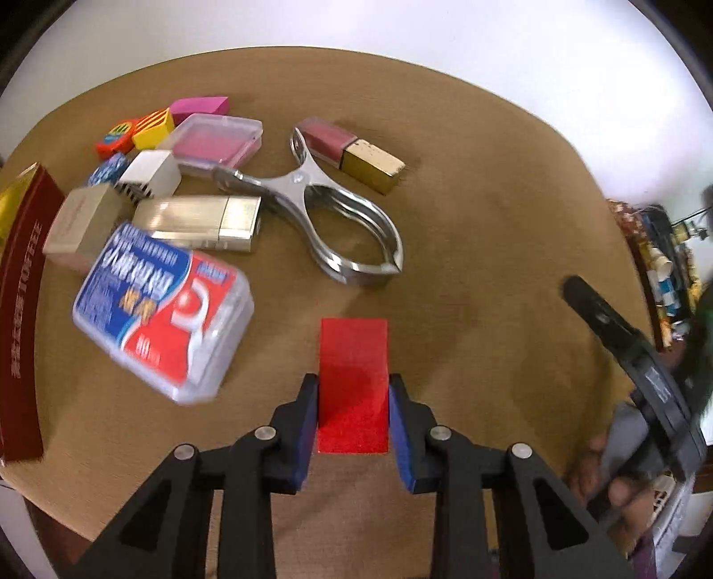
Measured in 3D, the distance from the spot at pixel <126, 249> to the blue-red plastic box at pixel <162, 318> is 52 mm.
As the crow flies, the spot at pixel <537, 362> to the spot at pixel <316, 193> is 196 mm.
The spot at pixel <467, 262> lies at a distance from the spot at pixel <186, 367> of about 182 mm.
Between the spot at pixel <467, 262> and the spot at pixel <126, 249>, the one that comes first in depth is the spot at pixel <126, 249>.
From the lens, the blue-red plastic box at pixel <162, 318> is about 102 mm away.
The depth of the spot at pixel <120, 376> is 121 mm.
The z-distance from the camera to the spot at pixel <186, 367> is 98 mm.
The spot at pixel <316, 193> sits 165 mm from the camera.
